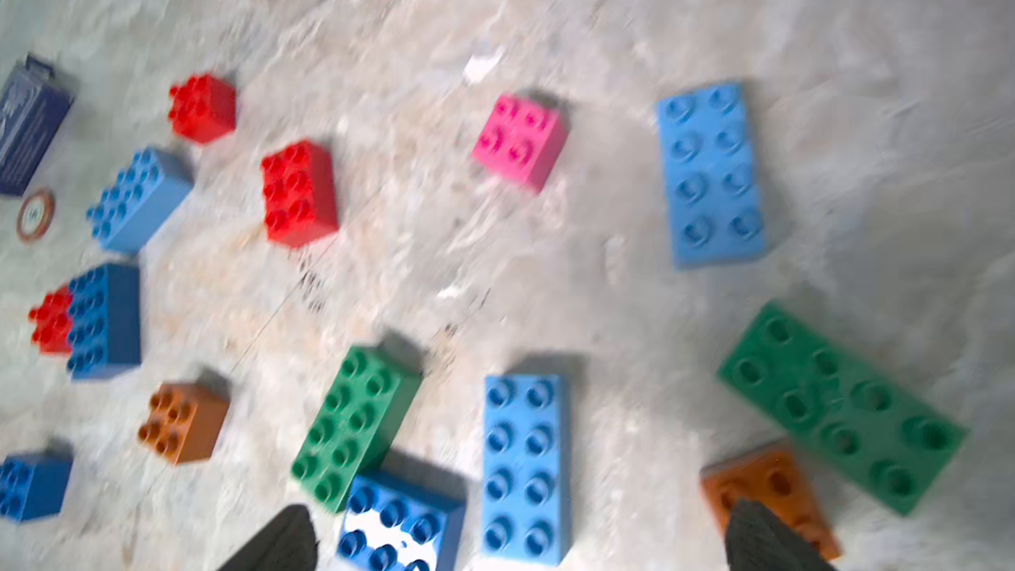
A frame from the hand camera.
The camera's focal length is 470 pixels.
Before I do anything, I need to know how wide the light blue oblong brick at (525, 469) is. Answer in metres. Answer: 0.034 m.
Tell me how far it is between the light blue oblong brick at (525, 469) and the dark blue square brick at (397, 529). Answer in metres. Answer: 0.061 m.
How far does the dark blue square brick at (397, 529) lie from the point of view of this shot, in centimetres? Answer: 19.4 cm.
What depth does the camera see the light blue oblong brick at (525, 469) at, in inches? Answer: 7.1 in.
